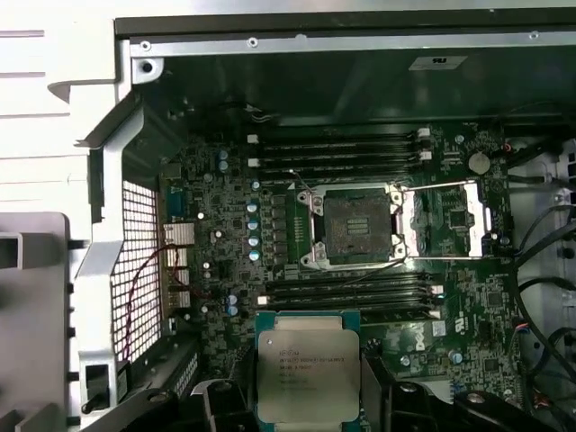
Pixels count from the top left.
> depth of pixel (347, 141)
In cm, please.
31.8
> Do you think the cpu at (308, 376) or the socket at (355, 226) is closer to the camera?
cpu
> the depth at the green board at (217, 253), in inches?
12.2
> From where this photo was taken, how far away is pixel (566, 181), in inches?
13.2
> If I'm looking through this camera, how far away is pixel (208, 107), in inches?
10.1
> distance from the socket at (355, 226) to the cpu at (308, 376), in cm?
18.4
